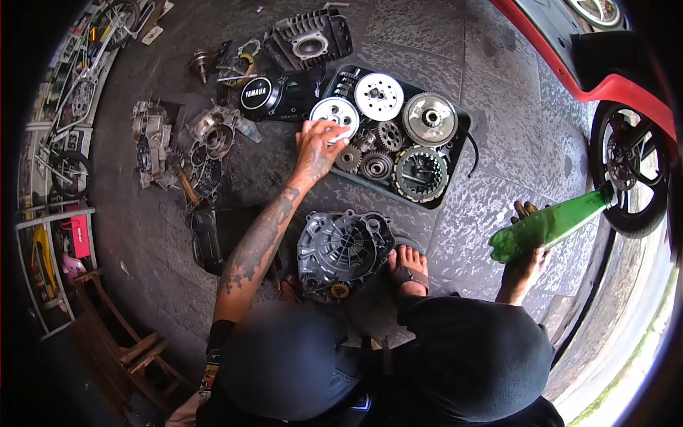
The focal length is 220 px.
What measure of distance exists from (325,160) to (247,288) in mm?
251

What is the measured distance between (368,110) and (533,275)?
16.98 inches

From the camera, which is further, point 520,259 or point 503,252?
point 503,252

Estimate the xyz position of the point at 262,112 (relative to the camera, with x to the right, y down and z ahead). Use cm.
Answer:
(-23.9, -26.8, 50.8)

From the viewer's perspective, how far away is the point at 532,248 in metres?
0.220

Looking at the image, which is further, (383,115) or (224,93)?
(224,93)

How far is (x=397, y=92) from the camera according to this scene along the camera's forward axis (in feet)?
1.395

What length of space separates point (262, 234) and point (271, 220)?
0.029 meters

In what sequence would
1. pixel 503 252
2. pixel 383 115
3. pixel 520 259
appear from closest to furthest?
pixel 520 259 < pixel 503 252 < pixel 383 115

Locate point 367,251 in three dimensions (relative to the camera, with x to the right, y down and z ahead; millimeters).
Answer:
(38, 93, 520)

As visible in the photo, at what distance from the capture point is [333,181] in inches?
21.03

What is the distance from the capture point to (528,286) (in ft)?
0.773

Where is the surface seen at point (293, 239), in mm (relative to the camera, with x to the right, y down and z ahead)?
(-150, 69, 542)

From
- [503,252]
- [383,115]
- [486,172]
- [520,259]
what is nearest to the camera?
[520,259]

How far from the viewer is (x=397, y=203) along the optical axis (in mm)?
525

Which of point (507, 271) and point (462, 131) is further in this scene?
point (462, 131)

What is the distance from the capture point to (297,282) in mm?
542

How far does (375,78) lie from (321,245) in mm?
411

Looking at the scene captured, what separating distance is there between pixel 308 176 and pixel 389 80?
0.926 feet

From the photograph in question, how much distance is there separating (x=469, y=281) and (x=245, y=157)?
70.7 cm

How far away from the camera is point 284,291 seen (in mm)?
543

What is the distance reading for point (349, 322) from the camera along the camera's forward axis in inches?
22.46

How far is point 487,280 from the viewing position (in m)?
0.516
